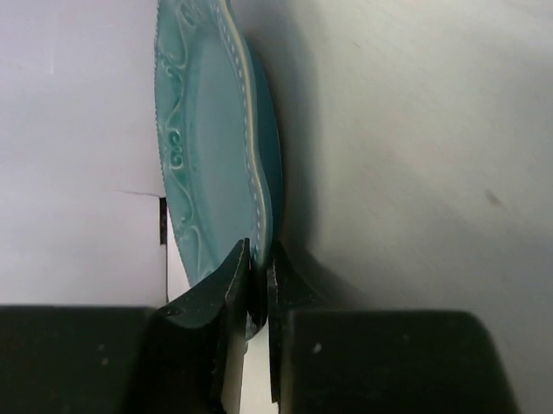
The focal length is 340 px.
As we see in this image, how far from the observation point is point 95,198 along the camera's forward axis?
44.0 cm

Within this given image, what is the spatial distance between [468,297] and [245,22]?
145mm

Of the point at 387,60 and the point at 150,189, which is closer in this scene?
the point at 387,60

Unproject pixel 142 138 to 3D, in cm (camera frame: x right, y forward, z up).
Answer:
(-16.1, 40.8, 8.2)

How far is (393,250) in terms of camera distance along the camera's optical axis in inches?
3.22

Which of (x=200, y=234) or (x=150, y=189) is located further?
(x=150, y=189)

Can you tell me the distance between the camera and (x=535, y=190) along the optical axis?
0.05 m

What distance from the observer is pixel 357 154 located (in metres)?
0.09

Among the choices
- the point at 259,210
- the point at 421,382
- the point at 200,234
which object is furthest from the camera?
the point at 200,234

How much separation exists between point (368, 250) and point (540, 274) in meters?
0.04

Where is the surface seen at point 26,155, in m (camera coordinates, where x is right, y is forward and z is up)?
(-0.273, 0.369, 0.056)

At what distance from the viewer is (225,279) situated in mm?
99

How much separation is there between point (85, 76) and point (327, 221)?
0.34m

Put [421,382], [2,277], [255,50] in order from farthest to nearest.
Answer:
1. [2,277]
2. [255,50]
3. [421,382]

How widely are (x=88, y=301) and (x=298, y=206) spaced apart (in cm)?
56.7

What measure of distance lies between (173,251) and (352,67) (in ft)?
1.35

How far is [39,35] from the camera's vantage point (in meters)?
0.30

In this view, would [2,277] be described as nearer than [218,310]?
No

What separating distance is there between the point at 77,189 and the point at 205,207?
0.871 ft

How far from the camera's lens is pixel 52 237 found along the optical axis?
45.4cm

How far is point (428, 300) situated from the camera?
7.4 cm

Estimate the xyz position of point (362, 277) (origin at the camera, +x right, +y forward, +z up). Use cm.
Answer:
(2.4, 9.4, -1.9)

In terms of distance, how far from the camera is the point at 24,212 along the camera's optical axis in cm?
41.5
